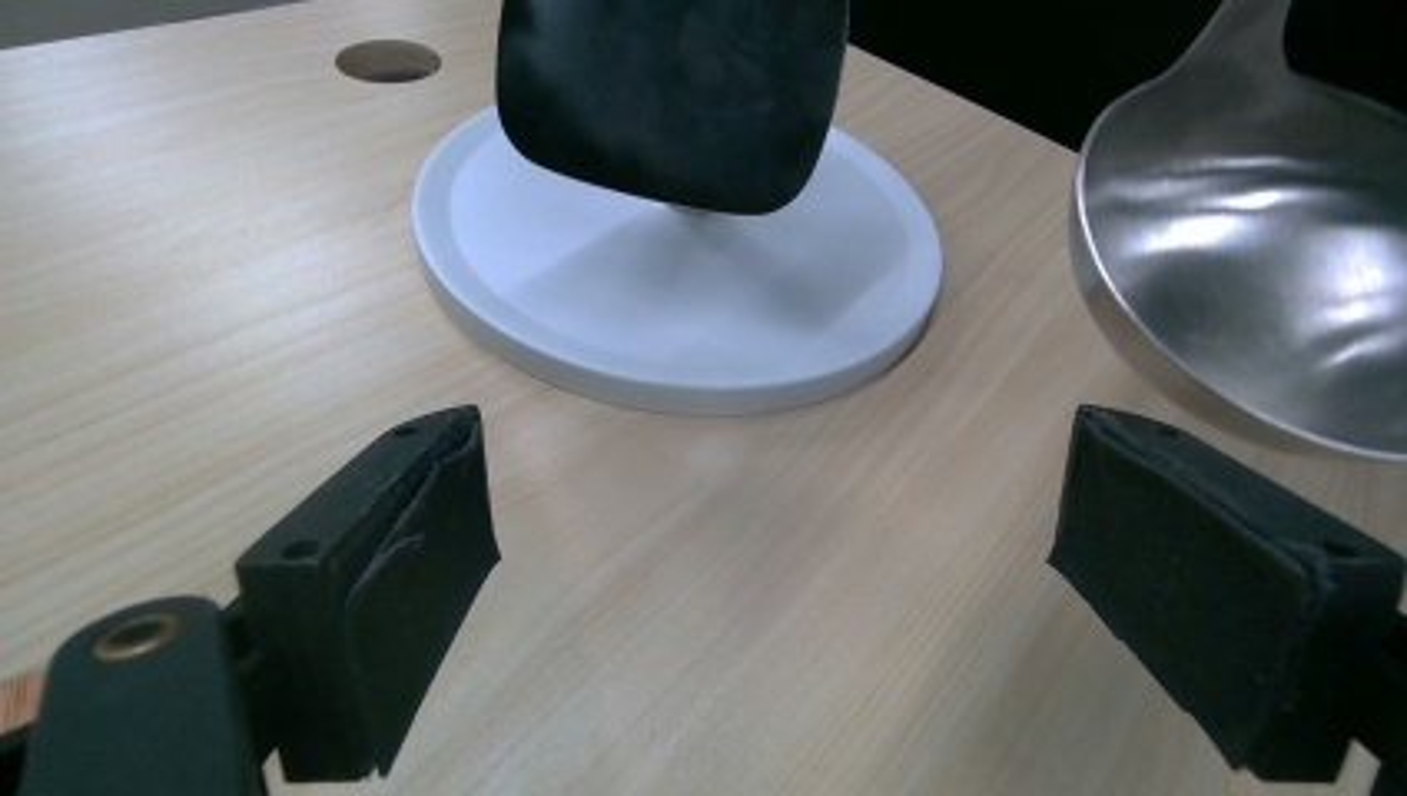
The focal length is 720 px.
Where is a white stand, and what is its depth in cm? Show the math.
Position in the image: (671, 310)
Opposite edges: (422, 252), (935, 282)
Size in the image = √((935 − 422)² + (282 − 252)²) = 514 px
Actual size ≈ 18.7 cm
Distance from the camera = focal length × actual size / size in the image = 720 × 18.7 / 514 = 26.2 cm
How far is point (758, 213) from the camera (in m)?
0.213
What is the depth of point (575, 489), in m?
0.205
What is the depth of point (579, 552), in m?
0.192
